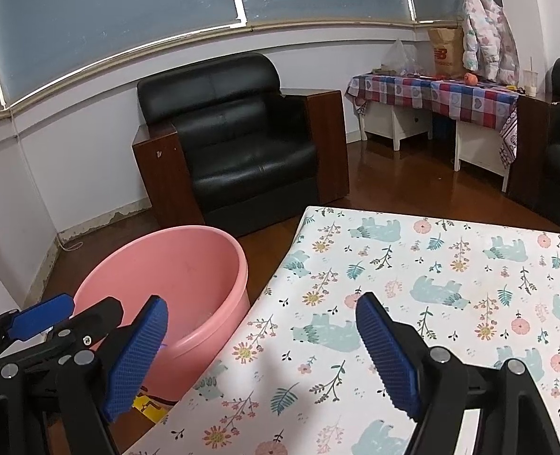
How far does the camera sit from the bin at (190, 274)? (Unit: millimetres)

413 mm

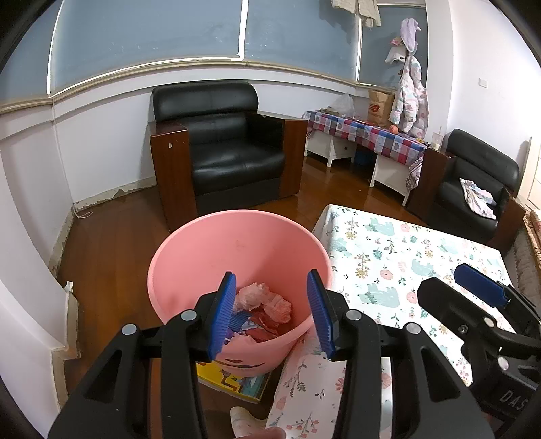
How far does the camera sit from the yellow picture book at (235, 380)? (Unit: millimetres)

299 mm

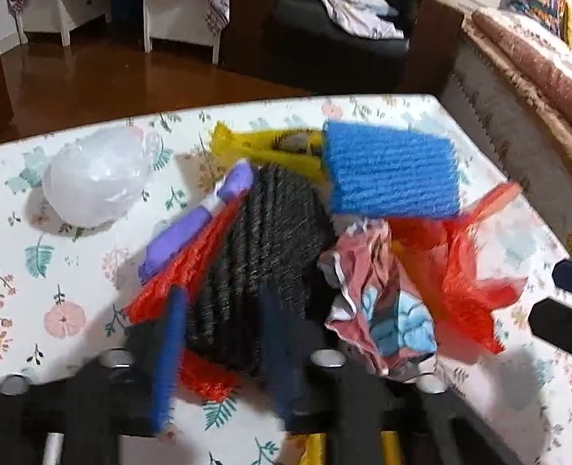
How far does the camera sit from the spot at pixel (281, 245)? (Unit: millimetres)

145 mm

